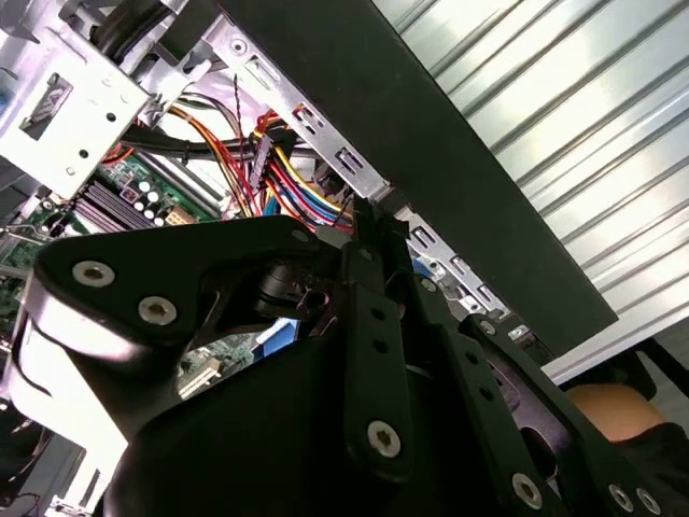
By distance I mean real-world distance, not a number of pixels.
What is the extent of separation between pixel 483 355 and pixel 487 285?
11.0 centimetres

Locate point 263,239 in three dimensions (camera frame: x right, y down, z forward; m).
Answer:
(-0.019, -0.004, 0.102)

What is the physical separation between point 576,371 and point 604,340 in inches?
1.96

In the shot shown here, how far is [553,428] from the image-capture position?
0.096 meters

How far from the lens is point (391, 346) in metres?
0.085

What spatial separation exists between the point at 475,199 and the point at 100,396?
0.486 feet

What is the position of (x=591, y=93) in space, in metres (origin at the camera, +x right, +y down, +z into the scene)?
(0.190, -0.125, 0.323)

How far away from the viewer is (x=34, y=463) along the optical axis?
0.355 meters

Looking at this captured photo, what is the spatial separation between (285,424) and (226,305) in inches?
1.58

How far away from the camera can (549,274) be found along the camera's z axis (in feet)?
0.638

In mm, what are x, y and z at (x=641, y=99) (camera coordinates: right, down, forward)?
(231, -122, 327)

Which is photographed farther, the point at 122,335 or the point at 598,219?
the point at 598,219

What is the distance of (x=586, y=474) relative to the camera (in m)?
0.082

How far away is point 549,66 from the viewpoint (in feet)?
1.022

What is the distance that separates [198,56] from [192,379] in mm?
317

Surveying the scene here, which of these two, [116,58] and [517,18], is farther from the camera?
[517,18]

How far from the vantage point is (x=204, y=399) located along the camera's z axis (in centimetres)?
6.6

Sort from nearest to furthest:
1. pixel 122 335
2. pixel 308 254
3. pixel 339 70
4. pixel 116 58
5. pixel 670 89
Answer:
pixel 122 335, pixel 308 254, pixel 339 70, pixel 116 58, pixel 670 89

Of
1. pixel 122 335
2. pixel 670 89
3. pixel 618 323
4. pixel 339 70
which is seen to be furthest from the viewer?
pixel 618 323

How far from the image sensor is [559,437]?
94 millimetres

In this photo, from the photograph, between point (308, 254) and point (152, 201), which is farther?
point (152, 201)

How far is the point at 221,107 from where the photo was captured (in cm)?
29.8

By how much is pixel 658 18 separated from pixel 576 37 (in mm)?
56
